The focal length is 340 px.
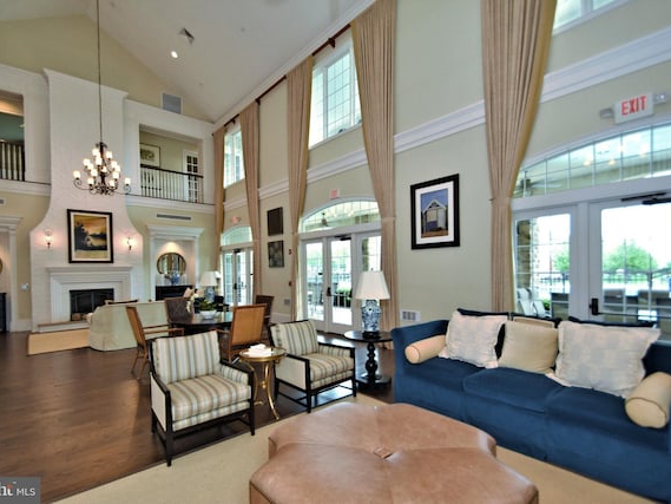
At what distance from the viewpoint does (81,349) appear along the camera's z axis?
20.6ft

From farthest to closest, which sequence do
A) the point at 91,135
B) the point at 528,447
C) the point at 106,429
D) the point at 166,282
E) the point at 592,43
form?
1. the point at 166,282
2. the point at 91,135
3. the point at 592,43
4. the point at 106,429
5. the point at 528,447

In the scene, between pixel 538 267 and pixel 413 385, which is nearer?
pixel 413 385

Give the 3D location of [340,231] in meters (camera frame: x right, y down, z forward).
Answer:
(0.10, -0.40, 6.89)

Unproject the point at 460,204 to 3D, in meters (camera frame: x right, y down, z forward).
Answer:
(1.81, -0.68, 4.95)

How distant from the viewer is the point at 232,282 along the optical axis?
10686mm

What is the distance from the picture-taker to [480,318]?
11.2ft

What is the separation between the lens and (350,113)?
6840 mm

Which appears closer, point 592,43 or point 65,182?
point 592,43

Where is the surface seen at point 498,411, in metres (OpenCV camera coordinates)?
(1.30, 1.27, 2.71)

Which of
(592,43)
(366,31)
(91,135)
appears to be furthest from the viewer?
(91,135)

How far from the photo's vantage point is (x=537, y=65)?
4027 millimetres

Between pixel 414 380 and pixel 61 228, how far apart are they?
954cm

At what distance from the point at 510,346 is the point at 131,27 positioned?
11588 mm

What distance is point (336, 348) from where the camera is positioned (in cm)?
382

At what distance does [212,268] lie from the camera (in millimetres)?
11298

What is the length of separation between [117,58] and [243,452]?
11703mm

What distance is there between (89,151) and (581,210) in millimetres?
10958

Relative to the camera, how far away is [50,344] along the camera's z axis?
6.78m

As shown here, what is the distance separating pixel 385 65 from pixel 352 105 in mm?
1128

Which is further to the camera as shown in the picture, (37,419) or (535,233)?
(535,233)

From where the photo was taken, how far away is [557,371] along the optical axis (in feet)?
9.21

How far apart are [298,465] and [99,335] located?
602 centimetres
